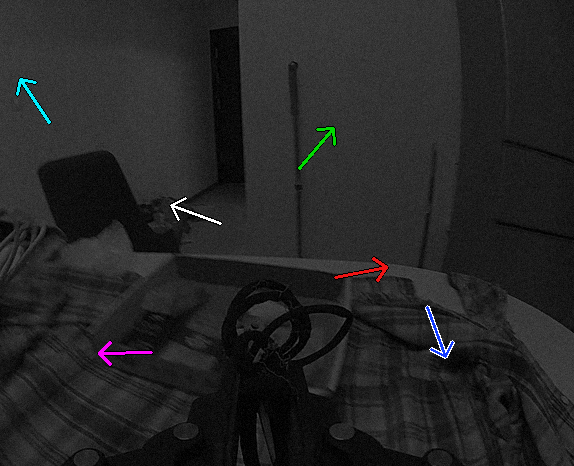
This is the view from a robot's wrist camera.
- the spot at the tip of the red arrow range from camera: 0.51 meters
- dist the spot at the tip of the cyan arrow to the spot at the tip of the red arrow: 2.09 meters
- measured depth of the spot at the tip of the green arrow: 1.34 meters
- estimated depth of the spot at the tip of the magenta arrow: 0.28 meters
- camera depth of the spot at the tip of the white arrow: 2.48 meters
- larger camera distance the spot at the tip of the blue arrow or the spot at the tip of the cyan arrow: the spot at the tip of the cyan arrow
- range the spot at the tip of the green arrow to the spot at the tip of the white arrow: 1.60 meters
